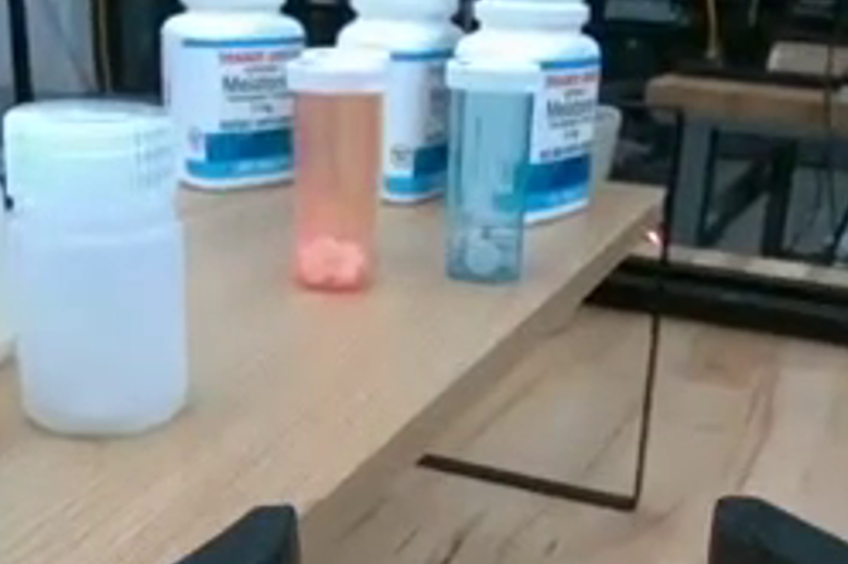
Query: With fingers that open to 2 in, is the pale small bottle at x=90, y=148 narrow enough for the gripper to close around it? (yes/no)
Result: yes
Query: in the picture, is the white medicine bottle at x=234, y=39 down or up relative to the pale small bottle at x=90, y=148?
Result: up
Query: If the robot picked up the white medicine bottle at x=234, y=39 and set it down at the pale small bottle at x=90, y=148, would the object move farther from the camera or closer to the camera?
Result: closer
